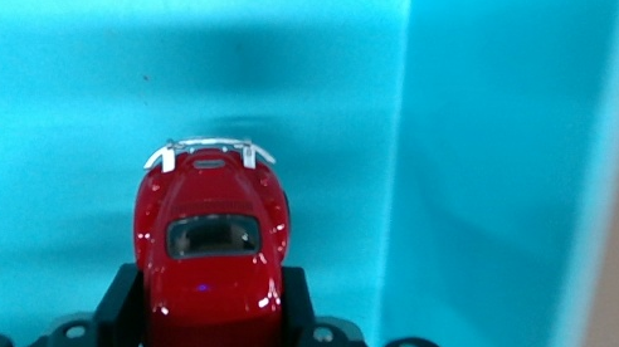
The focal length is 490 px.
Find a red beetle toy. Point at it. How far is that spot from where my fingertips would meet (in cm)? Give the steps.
Where the fingertips would meet: at (215, 294), depth ≈ 16.4 cm
Red beetle toy: at (210, 286), depth ≈ 11.9 cm
Ahead = object depth − fingertip depth = 11.9 − 16.4 = -4.5 cm
Right of the fingertips ≈ 0.2 cm
Down from the fingertips ≈ -1.9 cm
Total distance = √(ahead² + right² + down²) = √((-4.5)² + 0.2² + (-1.9)²) = 4.9 cm
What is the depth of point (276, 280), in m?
0.12
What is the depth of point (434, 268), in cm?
19.5
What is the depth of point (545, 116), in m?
0.14
